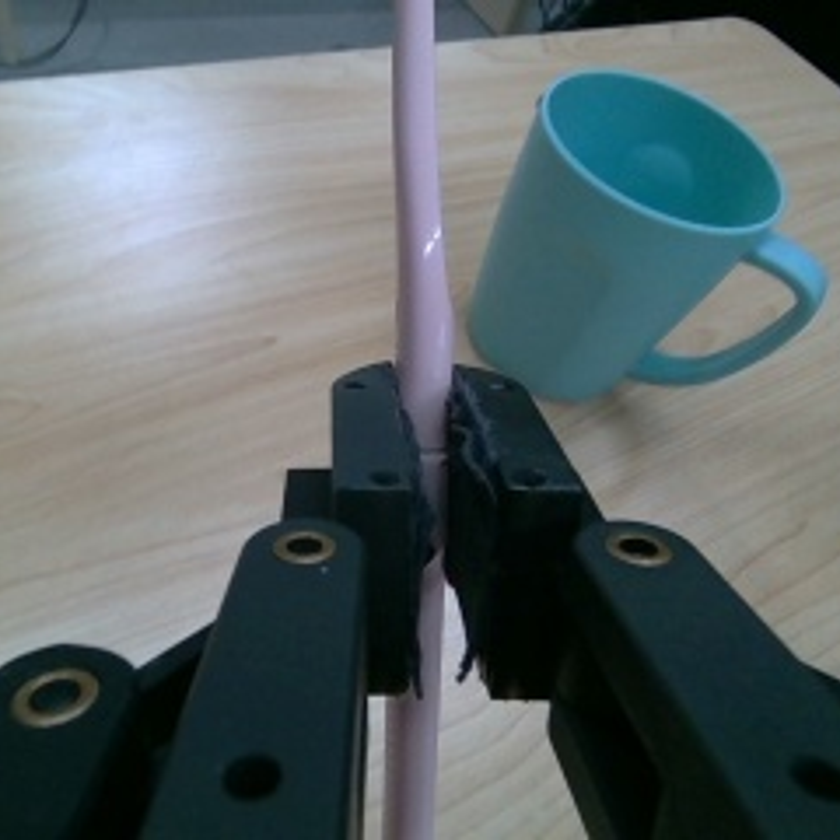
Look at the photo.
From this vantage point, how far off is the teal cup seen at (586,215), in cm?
24.3 centimeters
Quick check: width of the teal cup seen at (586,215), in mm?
113 millimeters
